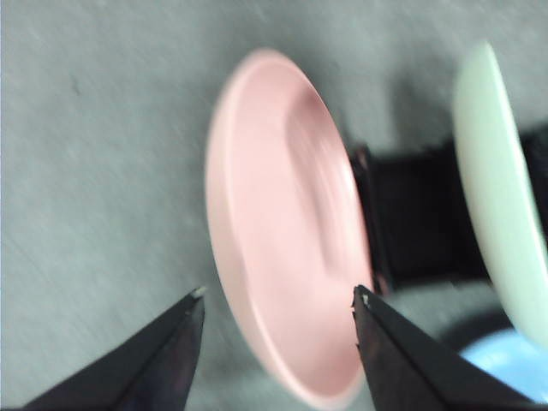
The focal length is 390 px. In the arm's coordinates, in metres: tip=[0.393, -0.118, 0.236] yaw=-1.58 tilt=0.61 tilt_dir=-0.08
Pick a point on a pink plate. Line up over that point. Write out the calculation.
Pink plate: at (282, 258)
Spot straight below the gripper: (270, 303)
Error right in the picture: about 0.007 m
Error up in the picture: about 0.028 m
Picture right, in the arm's axes = (cos(yaw), sin(yaw)) = (cos(-1.58), sin(-1.58)) = (-0.009, -1.000)
Picture up, in the arm's axes = (-sin(yaw), cos(yaw)) = (1.000, -0.009)
Move = error right * picture right + error up * picture up = 0.007 * (-0.009, -1.000) + 0.028 * (1.000, -0.009) = (0.028, -0.007) m
New position = tip + move = (0.393, -0.118) + (0.028, -0.007) = (0.421, -0.125) m
Length of the move = sqrt(0.028^2 + (-0.007)^2) = 0.029 m
Lined up to begin with (within 0.02 m)? 0.029 >= 0.02, so no
